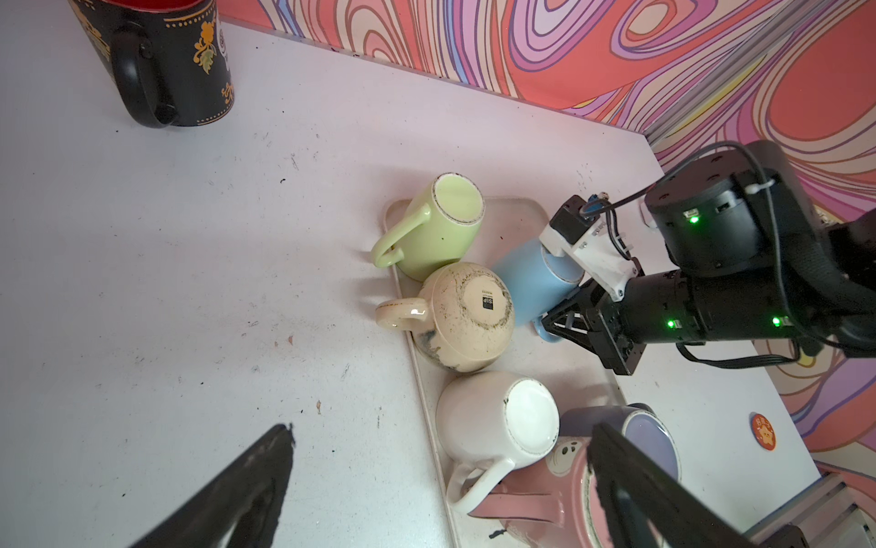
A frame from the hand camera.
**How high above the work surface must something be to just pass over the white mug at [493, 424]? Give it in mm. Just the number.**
105

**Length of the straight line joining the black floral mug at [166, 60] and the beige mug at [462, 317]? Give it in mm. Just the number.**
340

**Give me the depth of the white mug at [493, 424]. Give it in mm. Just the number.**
236

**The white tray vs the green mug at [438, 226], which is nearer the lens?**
green mug

